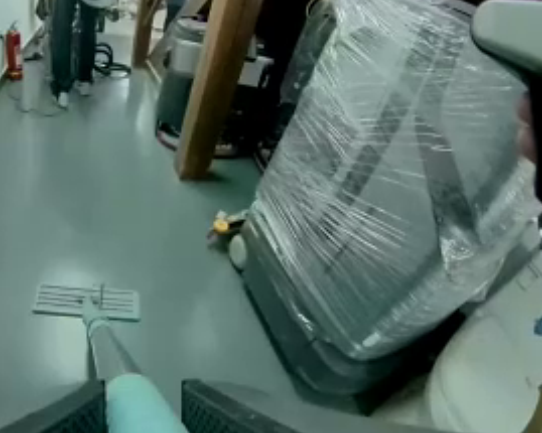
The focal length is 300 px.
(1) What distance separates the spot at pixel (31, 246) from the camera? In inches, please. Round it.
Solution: 40in.
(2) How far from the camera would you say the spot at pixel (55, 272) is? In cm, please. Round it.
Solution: 99cm.
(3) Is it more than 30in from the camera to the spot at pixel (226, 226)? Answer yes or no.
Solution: Yes.
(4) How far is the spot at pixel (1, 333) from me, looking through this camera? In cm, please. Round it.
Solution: 71cm.
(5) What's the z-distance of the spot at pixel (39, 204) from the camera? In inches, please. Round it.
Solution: 47in.
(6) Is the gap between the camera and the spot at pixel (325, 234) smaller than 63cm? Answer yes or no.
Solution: No.
